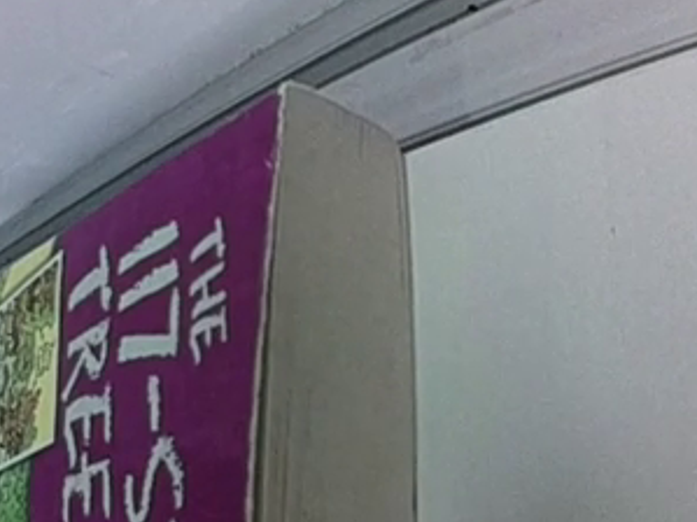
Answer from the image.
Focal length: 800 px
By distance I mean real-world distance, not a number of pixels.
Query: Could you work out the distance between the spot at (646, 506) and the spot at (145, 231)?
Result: 3.1 inches
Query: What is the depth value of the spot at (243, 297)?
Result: 3.7 inches
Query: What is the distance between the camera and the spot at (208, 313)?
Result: 3.9 inches
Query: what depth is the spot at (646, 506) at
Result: 3.2 inches
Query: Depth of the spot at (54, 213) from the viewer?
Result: 10.2 inches
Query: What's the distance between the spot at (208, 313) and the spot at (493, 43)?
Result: 2.5 inches
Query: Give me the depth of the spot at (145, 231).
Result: 4.6 inches
